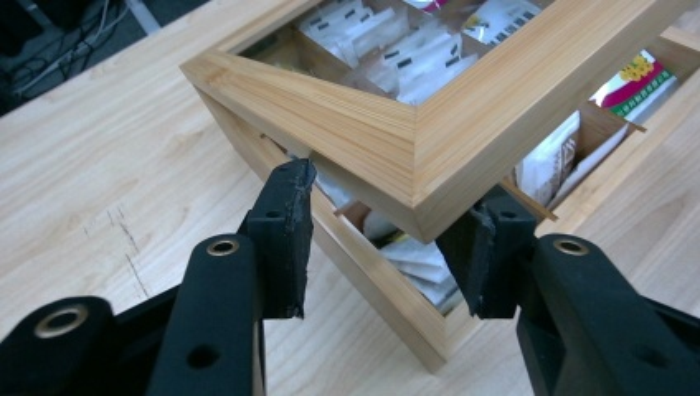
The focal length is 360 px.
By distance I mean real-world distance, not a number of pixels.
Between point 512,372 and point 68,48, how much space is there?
81.76 inches

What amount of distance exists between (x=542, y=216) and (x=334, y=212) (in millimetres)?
96

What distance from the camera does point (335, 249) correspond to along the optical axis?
0.20m

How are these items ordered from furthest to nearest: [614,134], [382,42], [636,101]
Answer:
[382,42]
[636,101]
[614,134]

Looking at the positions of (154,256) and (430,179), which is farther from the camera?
(154,256)

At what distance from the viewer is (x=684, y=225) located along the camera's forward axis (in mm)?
223

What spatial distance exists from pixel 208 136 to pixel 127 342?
274 millimetres

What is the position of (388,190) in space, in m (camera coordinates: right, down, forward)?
(0.009, -0.002, 0.088)

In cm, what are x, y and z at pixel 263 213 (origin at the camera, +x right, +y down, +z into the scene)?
(-2.0, 0.3, 8.1)

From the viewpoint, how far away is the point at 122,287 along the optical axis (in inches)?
9.92

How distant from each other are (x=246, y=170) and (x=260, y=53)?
91mm

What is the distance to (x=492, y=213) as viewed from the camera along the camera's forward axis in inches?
3.19

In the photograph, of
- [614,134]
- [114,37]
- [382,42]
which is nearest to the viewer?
[614,134]

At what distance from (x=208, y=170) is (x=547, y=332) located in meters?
0.28

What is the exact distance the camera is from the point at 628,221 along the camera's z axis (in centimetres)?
22.8

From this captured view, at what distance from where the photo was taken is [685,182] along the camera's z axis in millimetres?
236

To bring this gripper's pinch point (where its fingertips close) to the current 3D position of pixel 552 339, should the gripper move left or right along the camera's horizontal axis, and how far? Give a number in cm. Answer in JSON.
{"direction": "right", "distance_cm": 3.1}

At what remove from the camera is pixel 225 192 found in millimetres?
281

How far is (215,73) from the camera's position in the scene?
20.7 centimetres

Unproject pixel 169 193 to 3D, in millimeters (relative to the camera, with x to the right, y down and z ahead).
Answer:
(-146, -4, 288)

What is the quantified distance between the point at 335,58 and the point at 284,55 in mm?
47

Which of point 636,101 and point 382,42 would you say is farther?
point 382,42

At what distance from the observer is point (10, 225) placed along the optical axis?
11.56 inches

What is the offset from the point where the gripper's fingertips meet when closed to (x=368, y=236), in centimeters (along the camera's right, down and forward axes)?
(0.0, 1.9, 8.3)

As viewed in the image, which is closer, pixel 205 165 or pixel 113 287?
pixel 113 287

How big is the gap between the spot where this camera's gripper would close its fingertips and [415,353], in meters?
0.13

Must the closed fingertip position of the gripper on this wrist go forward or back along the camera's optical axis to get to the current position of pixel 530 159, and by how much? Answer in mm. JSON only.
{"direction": "forward", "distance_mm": 68}
